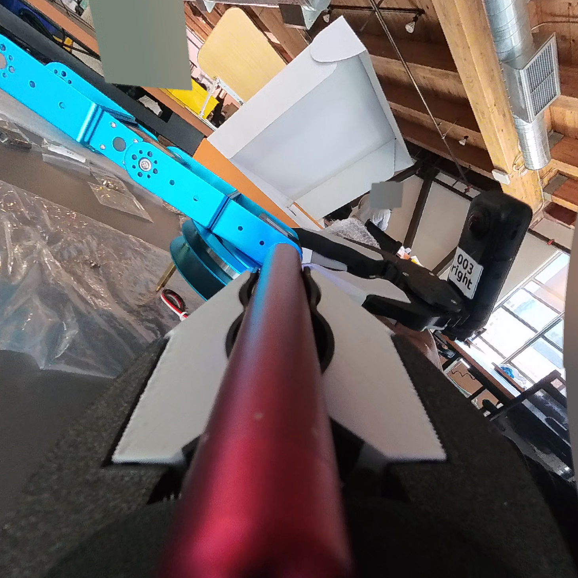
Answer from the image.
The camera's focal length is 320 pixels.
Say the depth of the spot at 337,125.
Estimated at 66.0 centimetres.
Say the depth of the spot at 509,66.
Estimated at 287.0 centimetres.
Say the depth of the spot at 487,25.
Estimated at 300.4 centimetres.
